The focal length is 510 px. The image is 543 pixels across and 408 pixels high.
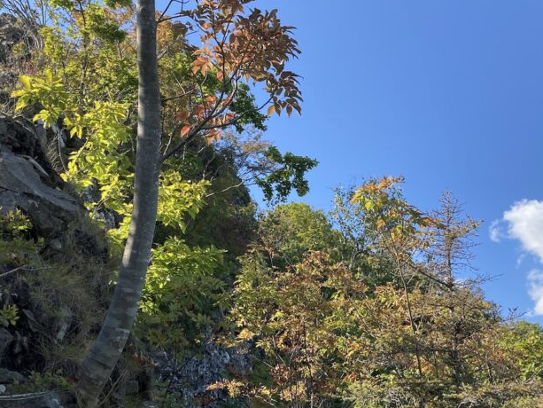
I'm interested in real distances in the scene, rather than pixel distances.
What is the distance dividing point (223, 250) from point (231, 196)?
15.5m

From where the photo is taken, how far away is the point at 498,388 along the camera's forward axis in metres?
6.54

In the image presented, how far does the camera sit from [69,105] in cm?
786

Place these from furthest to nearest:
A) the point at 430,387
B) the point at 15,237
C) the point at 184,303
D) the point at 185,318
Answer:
the point at 185,318 → the point at 184,303 → the point at 430,387 → the point at 15,237

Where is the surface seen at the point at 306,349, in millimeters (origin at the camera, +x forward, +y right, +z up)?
(9191, 656, -2676)

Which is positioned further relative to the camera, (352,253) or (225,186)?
(352,253)

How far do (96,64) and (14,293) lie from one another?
1068 centimetres

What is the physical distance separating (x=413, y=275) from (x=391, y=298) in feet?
1.82

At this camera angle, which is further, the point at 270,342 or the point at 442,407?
the point at 270,342

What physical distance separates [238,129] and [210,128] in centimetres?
370

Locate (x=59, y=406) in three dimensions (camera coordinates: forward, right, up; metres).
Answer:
(4.14, -1.64, -1.59)

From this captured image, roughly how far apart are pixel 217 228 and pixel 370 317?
1191 cm

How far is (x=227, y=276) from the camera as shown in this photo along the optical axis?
750 inches

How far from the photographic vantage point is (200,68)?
444 cm

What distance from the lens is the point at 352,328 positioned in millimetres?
10354

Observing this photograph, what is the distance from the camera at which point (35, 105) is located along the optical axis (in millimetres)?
12415

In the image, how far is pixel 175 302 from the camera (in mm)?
8463

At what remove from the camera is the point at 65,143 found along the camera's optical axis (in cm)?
1224

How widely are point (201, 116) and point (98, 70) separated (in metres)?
10.5

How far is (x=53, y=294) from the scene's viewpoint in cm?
567

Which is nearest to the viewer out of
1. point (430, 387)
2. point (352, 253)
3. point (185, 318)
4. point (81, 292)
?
point (81, 292)

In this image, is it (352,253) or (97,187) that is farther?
(352,253)
